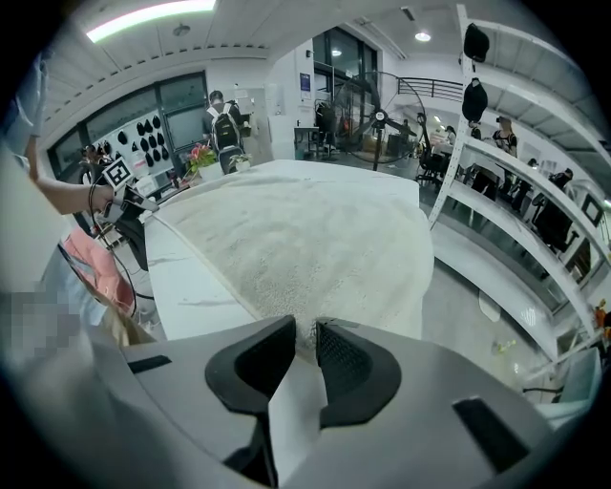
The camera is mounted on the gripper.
Q1. How far into the scene is the spot at pixel (269, 165), counting from the camera (feet)?
A1. 2.0 ft

Q2. Of the spot at pixel (263, 150) and the spot at pixel (315, 159), which has the smaller depth?
A2. the spot at pixel (263, 150)

Q3. From the camera, how far is the spot at pixel (275, 141) (feet)?
A3. 7.9 ft

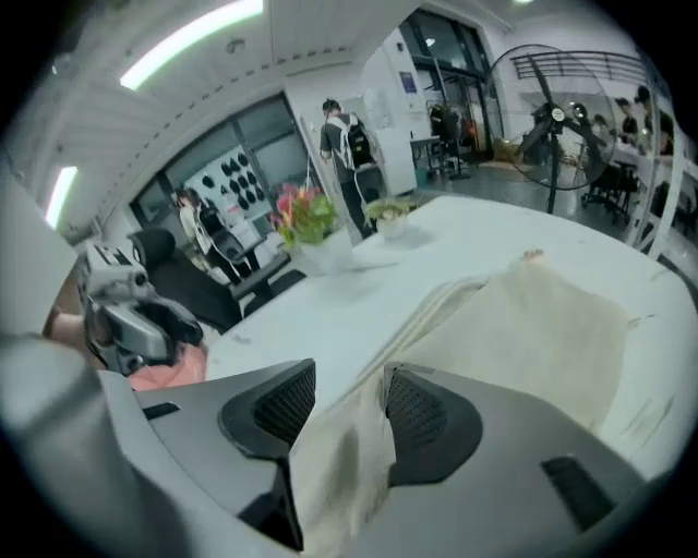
Q4. How far into the scene is the spot at pixel (255, 146), counting from the camera (feet)?
A4. 6.8 ft

Q5. Of the spot at pixel (436, 284) and the spot at pixel (464, 166), which has the smaller depth?
A5. the spot at pixel (436, 284)

Q6. From the camera, how far is the spot at pixel (410, 137) (feet)?
A6. 7.4 ft

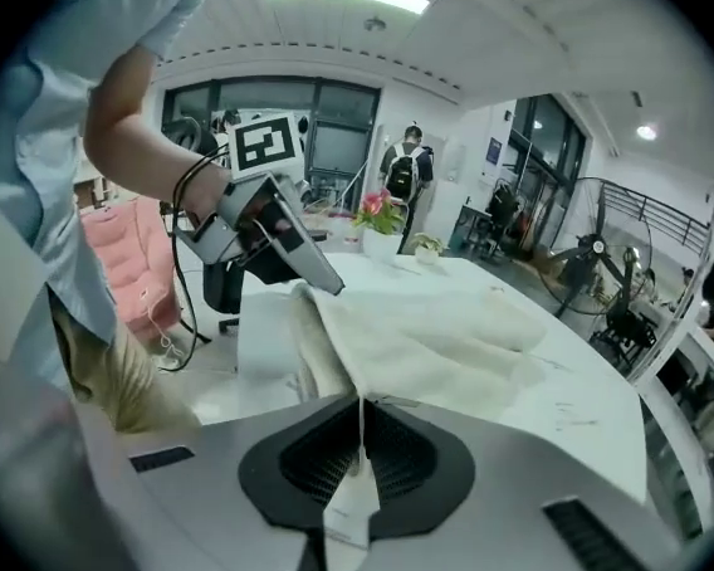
Q7. How far into the scene is the spot at pixel (507, 379), counting from the camera (feet)?
A7. 0.6 ft

Q8. Of the spot at pixel (385, 227) and the spot at pixel (465, 239), which has the smaller depth?
A8. the spot at pixel (385, 227)

Q9. From the camera, how far is the spot at pixel (323, 239) (feet)?
A9. 2.2 ft

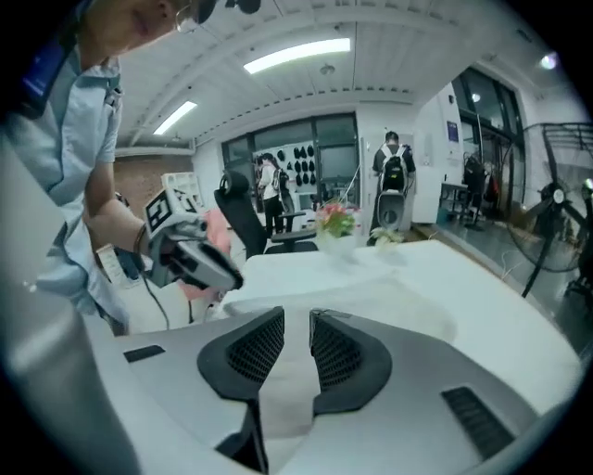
Q10. How far into the scene is the towel at pixel (390, 298), counting from the camera (feet)?
A10. 0.8 ft

Q11. Of the spot at pixel (354, 282) and the spot at pixel (339, 214), which has the smaller depth?
A11. the spot at pixel (354, 282)

Q12. From the camera, how far is the spot at pixel (396, 310) (feet)?
A12. 0.7 ft

